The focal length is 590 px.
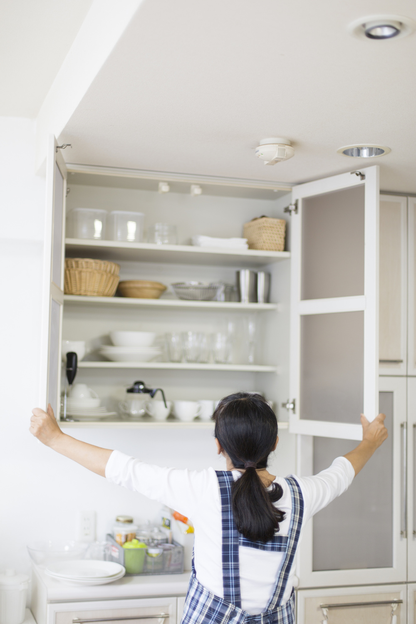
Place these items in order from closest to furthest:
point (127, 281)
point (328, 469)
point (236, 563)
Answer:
point (236, 563) → point (328, 469) → point (127, 281)

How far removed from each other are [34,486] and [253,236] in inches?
60.6

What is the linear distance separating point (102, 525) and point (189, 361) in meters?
0.86

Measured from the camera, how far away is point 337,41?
4.75 feet

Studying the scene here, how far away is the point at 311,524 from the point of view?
107 inches

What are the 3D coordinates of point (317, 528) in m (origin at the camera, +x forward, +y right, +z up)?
(2.74, 0.51, -1.00)

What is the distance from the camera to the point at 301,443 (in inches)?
107

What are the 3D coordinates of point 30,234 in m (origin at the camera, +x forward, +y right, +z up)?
(2.64, -0.79, 0.34)

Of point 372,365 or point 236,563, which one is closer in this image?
point 236,563

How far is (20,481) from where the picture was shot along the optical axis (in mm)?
2656

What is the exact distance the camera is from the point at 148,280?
9.68ft

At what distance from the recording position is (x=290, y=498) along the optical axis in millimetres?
1592

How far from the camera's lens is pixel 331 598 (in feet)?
8.63

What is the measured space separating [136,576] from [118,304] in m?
1.18

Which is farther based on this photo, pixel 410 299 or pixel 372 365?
pixel 410 299

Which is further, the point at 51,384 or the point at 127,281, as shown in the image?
the point at 127,281

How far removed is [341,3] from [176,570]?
7.25ft

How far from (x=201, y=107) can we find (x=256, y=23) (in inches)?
20.6

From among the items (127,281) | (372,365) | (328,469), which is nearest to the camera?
(328,469)

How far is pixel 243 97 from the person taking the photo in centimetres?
179

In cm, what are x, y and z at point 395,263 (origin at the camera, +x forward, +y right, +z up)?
(284, 90, 23)

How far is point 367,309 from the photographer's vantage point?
7.76 ft

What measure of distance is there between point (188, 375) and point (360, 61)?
5.93ft
